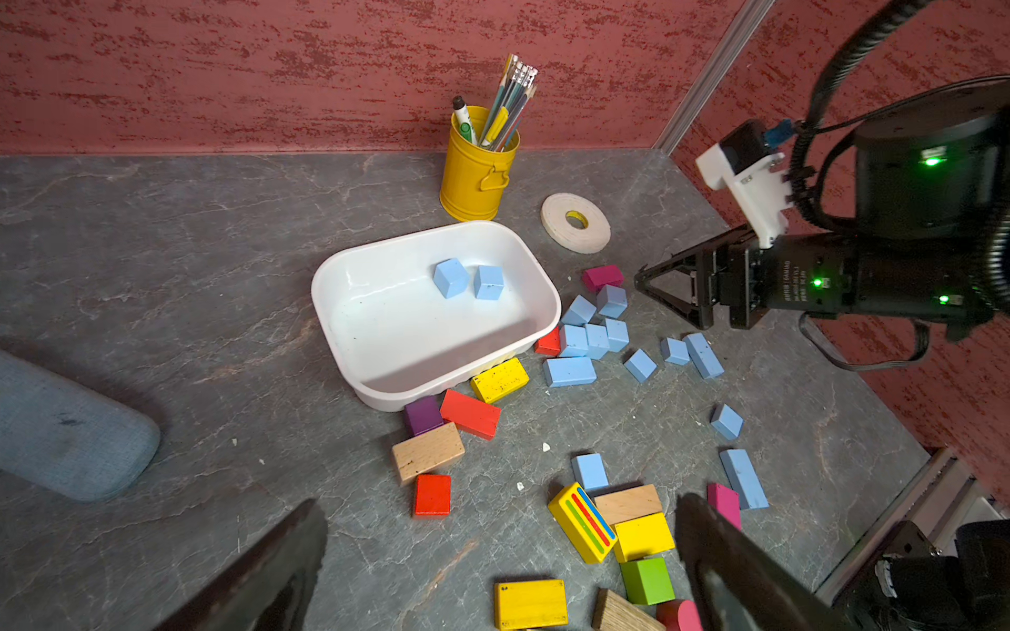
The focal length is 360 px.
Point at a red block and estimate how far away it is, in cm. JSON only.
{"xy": [475, 415], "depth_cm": 36.2}
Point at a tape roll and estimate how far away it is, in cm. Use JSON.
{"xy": [584, 240], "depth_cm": 56.7}
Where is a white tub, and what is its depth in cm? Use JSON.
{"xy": [412, 343], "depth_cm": 39.7}
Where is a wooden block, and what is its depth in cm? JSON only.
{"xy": [433, 450], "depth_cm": 31.9}
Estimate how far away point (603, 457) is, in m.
0.39
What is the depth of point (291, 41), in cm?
41.9
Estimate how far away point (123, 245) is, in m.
0.37
